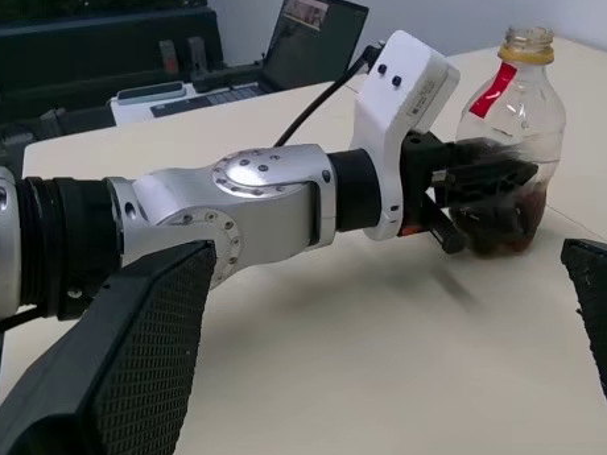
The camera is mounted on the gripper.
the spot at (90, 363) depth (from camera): 63 mm.
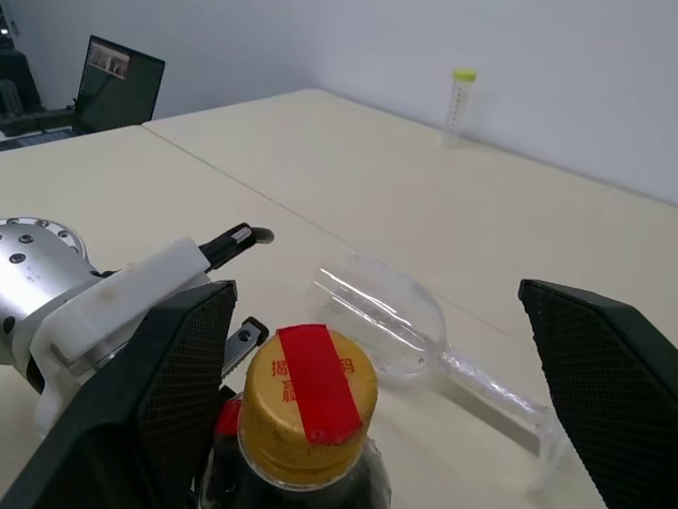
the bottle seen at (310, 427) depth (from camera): 81 mm.
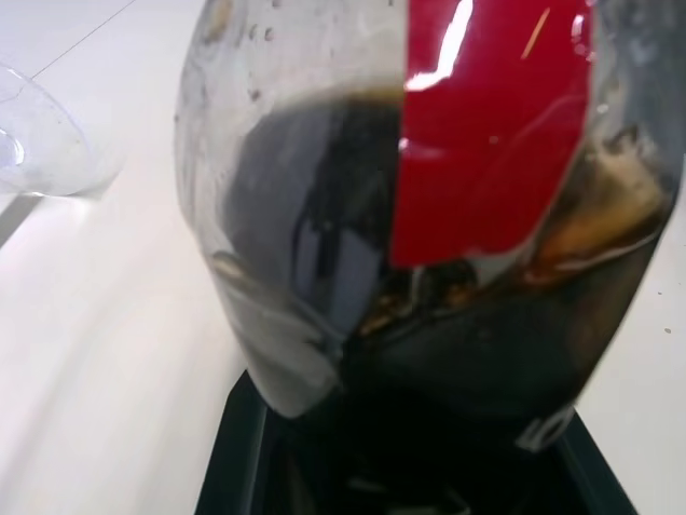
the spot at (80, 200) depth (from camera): 204 mm.
